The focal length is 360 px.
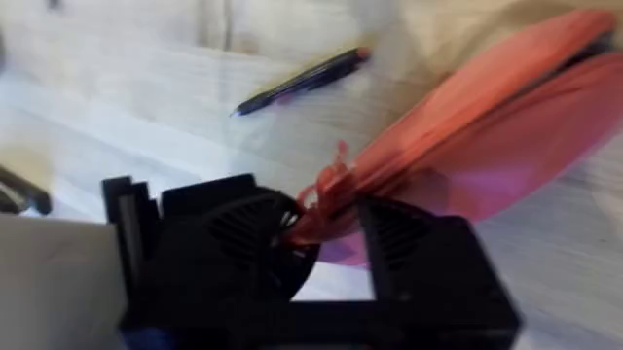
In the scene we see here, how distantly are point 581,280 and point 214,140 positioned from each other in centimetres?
33.0

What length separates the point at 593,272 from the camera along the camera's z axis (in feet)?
0.759

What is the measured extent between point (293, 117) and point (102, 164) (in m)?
0.331

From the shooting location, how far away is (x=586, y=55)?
0.652ft

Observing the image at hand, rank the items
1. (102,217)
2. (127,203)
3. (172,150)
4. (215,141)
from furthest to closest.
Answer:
1. (102,217)
2. (172,150)
3. (215,141)
4. (127,203)

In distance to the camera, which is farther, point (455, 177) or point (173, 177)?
point (173, 177)

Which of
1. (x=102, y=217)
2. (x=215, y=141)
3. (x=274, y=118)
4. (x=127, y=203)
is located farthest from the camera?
(x=102, y=217)

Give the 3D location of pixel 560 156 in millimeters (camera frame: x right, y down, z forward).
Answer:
(126, -7, 184)

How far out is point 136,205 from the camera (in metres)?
0.164

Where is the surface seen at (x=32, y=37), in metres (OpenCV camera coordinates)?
(-0.399, -0.187, 0.501)

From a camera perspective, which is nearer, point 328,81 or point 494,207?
point 494,207

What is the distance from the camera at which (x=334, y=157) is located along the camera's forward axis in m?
0.304

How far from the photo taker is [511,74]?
0.555 feet

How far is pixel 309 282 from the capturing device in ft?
1.174

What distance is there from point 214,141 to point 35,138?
1.327 ft

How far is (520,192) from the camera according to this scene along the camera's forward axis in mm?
196

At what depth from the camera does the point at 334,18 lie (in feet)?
0.893

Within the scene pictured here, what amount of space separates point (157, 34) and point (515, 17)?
33.2 cm

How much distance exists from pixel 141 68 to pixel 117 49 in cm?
4.6

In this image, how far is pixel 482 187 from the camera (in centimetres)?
19.0

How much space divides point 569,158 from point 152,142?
0.407 metres

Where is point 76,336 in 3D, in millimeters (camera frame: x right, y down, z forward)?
(-86, 60, 128)

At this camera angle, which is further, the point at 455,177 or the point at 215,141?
the point at 215,141
